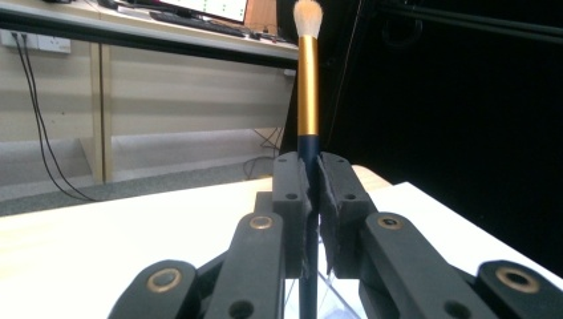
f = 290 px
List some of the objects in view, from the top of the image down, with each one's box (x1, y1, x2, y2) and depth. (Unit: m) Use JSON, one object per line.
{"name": "wooden desk", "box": [0, 0, 297, 182], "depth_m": 1.186}
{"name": "black keyboard", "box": [150, 12, 244, 37], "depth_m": 1.295}
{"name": "black power cable", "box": [12, 32, 96, 202], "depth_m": 0.922}
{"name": "white power outlet", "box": [37, 35, 70, 53], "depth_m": 0.941}
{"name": "black power cable", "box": [243, 128, 283, 179], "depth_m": 2.189}
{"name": "wooden desk", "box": [0, 178, 272, 319], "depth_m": 0.233}

